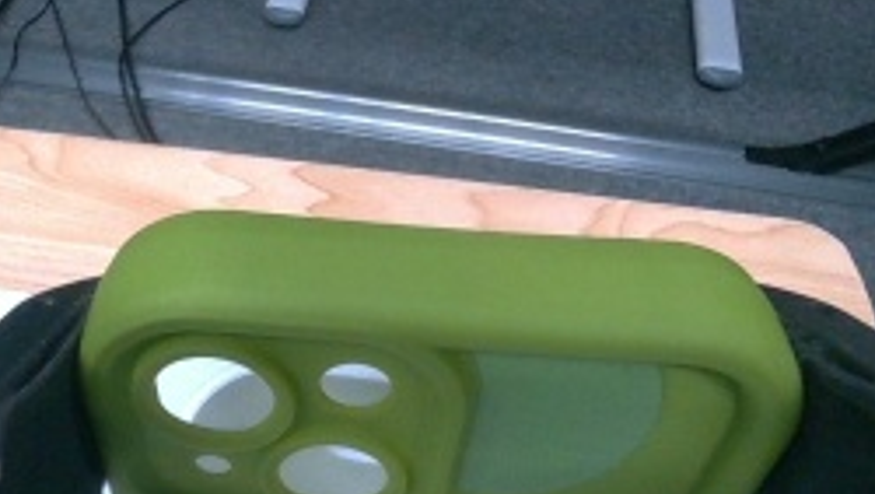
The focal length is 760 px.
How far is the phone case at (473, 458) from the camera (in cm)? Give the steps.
True size ≈ 7.0 cm
Opposite edges: (106, 458), (775, 458)
Size in the image = 775 - 106 = 669 px
Depth = focal length * true size / size in the image = 760 * 7.0 / 669 = 8.0 cm
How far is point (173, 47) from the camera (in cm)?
132.5
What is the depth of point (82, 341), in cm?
7.7
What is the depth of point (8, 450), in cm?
6.5
